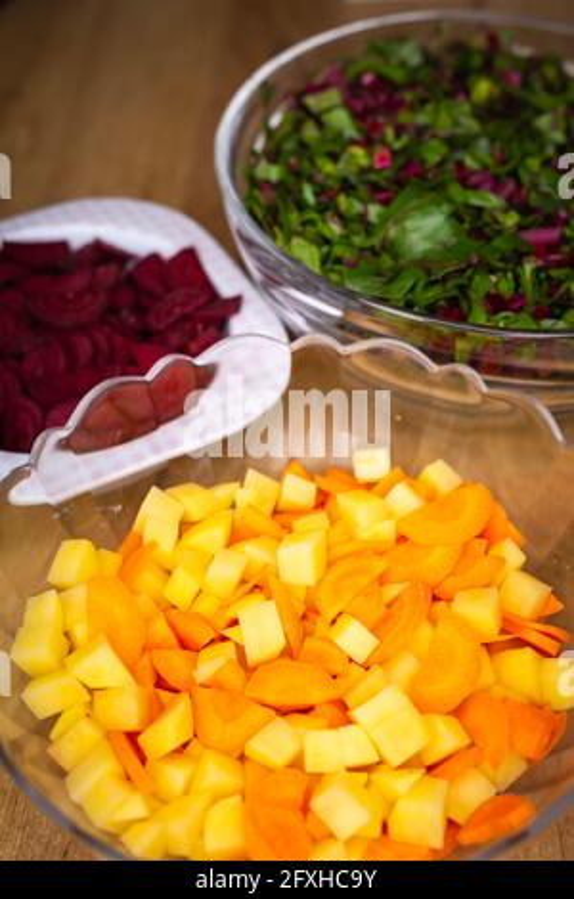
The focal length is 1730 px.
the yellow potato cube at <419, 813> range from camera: 467 mm
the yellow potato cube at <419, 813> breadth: 15 mm
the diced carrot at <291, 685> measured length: 26 mm
